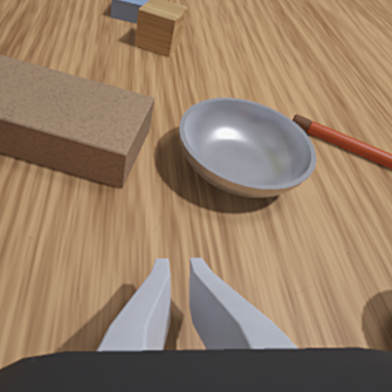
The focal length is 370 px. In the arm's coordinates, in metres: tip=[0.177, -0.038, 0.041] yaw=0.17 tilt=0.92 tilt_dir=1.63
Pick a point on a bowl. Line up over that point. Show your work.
Bowl: at (246, 148)
Going straight down, the gripper lands at: (171, 302)
Error right in the image: about 0.055 m
Error up in the image: about 0.113 m
Image right, in the arm's axes = (cos(yaw), sin(yaw)) = (cos(0.17), sin(0.17)) = (0.986, 0.169)
Image up, in the arm's axes = (-sin(yaw), cos(yaw)) = (-0.169, 0.986)
Move = error right * image right + error up * image up = 0.055 * (0.986, 0.169) + 0.113 * (-0.169, 0.986) = (0.035, 0.121) m
Target = tip + move = (0.177, -0.038) + (0.035, 0.121) = (0.212, 0.083) m
Length of the move = sqrt(0.035^2 + 0.121^2) = 0.126 m
Lined up before the move (within 0.02 m)? 0.126 >= 0.02, so no
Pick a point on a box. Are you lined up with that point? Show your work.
Box: at (47, 117)
Going straight down, the gripper lands at: (171, 302)
Error right in the image: about -0.071 m
Error up in the image: about 0.092 m
Image right, in the arm's axes = (cos(yaw), sin(yaw)) = (cos(0.17), sin(0.17)) = (0.986, 0.169)
Image up, in the arm's axes = (-sin(yaw), cos(yaw)) = (-0.169, 0.986)
Move = error right * image right + error up * image up = -0.071 * (0.986, 0.169) + 0.092 * (-0.169, 0.986) = (-0.086, 0.079) m
Target = tip + move = (0.177, -0.038) + (-0.086, 0.079) = (0.091, 0.041) m
Length of the move = sqrt((-0.086)^2 + 0.079^2) = 0.117 m
Lined up (within 0.02 m)? 0.117 >= 0.02, so no
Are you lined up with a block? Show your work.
Block: at (159, 26)
Going straight down, the gripper lands at: (171, 302)
Error right in the image: about -0.006 m
Error up in the image: about 0.237 m
Image right, in the arm's axes = (cos(yaw), sin(yaw)) = (cos(0.17), sin(0.17)) = (0.986, 0.169)
Image up, in the arm's axes = (-sin(yaw), cos(yaw)) = (-0.169, 0.986)
Move = error right * image right + error up * image up = -0.006 * (0.986, 0.169) + 0.237 * (-0.169, 0.986) = (-0.046, 0.233) m
Target = tip + move = (0.177, -0.038) + (-0.046, 0.233) = (0.131, 0.195) m
Length of the move = sqrt((-0.046)^2 + 0.233^2) = 0.237 m
Lined up (within 0.02 m)? 0.237 >= 0.02, so no
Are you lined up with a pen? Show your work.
Pen: at (379, 156)
Going straight down, the gripper lands at: (171, 302)
Error right in the image: about 0.154 m
Error up in the image: about 0.117 m
Image right, in the arm's axes = (cos(yaw), sin(yaw)) = (cos(0.17), sin(0.17)) = (0.986, 0.169)
Image up, in the arm's axes = (-sin(yaw), cos(yaw)) = (-0.169, 0.986)
Move = error right * image right + error up * image up = 0.154 * (0.986, 0.169) + 0.117 * (-0.169, 0.986) = (0.132, 0.141) m
Target = tip + move = (0.177, -0.038) + (0.132, 0.141) = (0.309, 0.103) m
Length of the move = sqrt(0.132^2 + 0.141^2) = 0.193 m
Lined up (within 0.02 m)? 0.193 >= 0.02, so no
